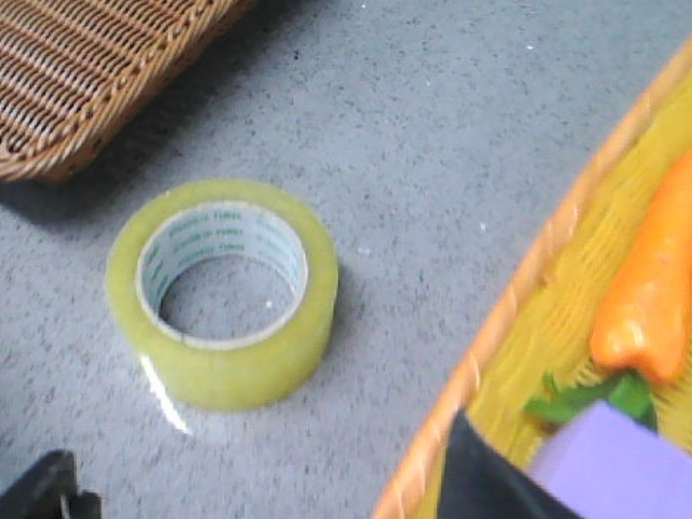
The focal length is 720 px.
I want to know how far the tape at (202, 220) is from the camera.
~37.0cm

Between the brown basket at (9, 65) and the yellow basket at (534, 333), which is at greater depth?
the brown basket

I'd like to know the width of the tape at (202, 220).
~10.6cm

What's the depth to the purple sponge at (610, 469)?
~26.6cm

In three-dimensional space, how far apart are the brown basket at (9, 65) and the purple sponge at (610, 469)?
~39.7cm

